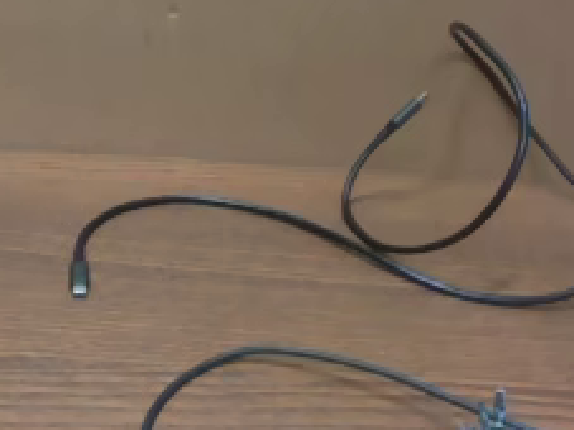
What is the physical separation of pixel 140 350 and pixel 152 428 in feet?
0.19

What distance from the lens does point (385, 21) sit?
23.70 inches

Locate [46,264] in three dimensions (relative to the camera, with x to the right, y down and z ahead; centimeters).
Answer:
(-14.0, 2.9, 46.7)

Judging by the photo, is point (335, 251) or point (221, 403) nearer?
point (221, 403)

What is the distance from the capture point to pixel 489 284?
52.2 cm

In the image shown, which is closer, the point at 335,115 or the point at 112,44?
the point at 112,44

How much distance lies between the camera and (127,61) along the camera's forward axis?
1.931 feet

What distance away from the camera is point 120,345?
16.15 inches

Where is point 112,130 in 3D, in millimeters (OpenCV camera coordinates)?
(-132, -64, 610)

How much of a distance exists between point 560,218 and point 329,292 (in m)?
0.21

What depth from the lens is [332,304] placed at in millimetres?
476

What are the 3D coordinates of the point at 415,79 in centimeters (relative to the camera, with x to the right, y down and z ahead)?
(8.9, -9.8, 62.4)

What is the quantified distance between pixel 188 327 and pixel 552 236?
0.900 feet

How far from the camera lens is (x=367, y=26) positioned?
60.2cm

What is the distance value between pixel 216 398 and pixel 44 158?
0.29 m

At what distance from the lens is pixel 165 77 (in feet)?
1.96

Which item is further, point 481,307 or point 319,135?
point 319,135

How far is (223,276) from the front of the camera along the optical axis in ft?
1.59

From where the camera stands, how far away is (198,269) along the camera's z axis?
48.7 centimetres

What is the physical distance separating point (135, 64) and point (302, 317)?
0.788ft

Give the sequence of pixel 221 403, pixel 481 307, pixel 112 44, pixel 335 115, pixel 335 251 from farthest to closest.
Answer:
pixel 335 115
pixel 112 44
pixel 335 251
pixel 481 307
pixel 221 403

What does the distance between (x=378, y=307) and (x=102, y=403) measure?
17.5cm

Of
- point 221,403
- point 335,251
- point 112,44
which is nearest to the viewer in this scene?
point 221,403
